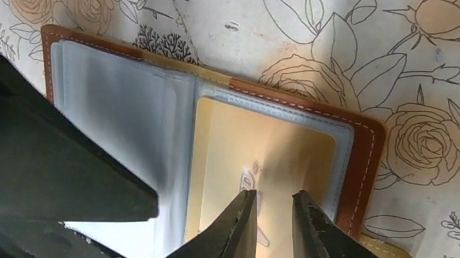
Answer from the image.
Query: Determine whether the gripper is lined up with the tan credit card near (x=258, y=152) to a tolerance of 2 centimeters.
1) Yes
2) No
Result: 1)
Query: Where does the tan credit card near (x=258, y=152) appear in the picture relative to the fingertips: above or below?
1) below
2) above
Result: 2)
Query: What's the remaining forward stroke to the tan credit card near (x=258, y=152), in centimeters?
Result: 1.7 centimeters.
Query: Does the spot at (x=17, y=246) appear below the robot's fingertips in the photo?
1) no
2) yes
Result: 2)
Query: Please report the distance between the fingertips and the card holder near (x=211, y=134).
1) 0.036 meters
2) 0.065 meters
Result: 1)
